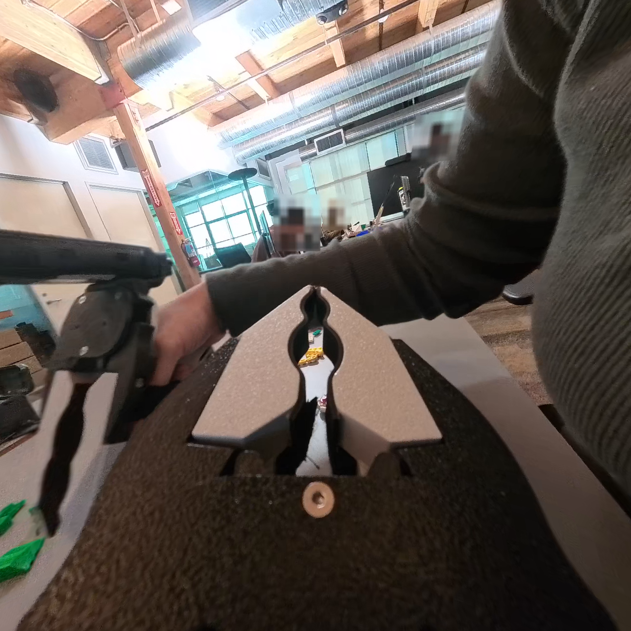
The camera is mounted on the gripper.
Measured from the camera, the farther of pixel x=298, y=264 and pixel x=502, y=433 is pixel x=298, y=264.
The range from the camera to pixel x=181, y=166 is 181.2 inches.
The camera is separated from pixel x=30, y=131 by 129.9 inches.
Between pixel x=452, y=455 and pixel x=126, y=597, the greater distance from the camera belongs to pixel x=452, y=455.
